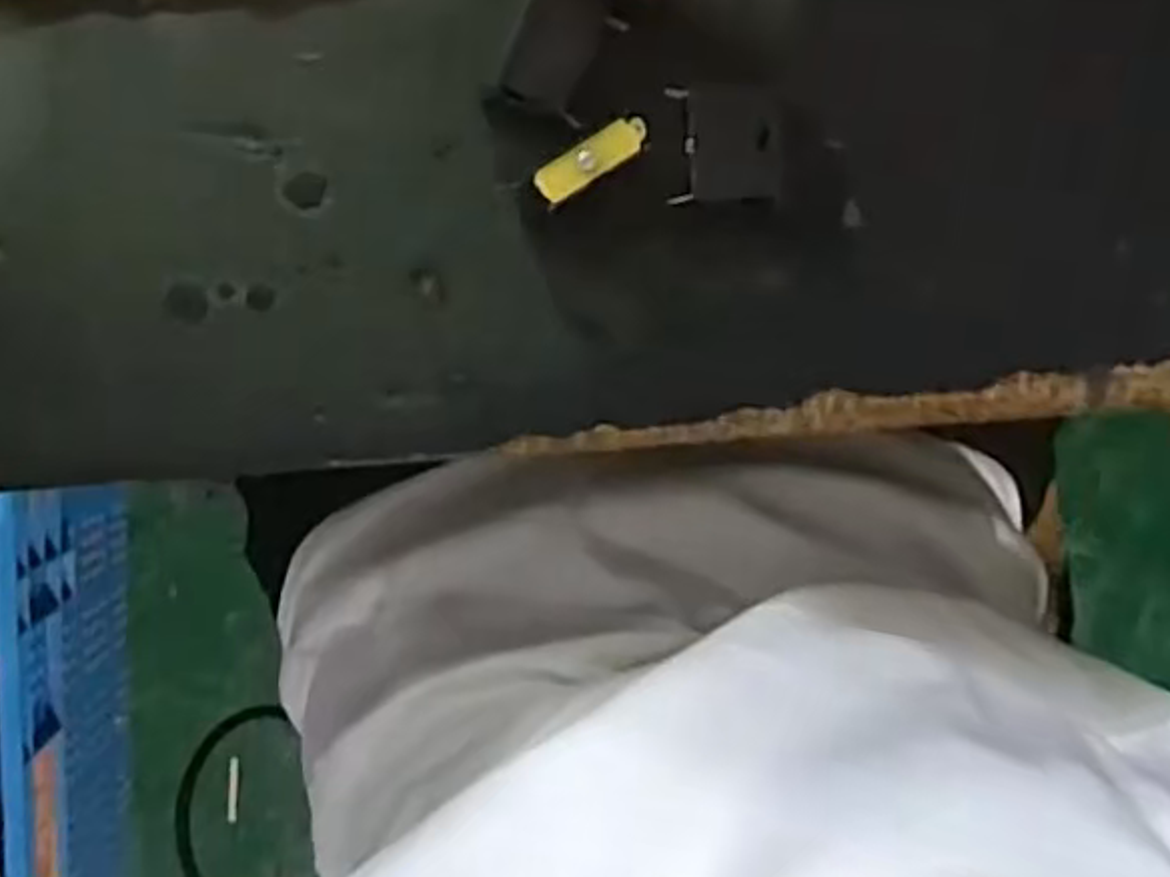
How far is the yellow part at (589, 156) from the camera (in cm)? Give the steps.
Endpoints: (537, 194), (646, 123)
Real span: about 3.2 cm
Span in pixels = sqrt((646 - 537)^2 + (194 - 123)^2) = 130 px
Focal length: about 1180 px
Depth = focal length * real span / span in pixels = 1180 * 3.2 / 130 = 29.0 cm
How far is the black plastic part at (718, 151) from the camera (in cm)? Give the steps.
Endpoints: (720, 84), (720, 204)
Real span: about 3.1 cm
Span in pixels = 204 - 84 = 120 px
Depth = focal length * real span / span in pixels = 1180 * 3.1 / 120 = 30.5 cm
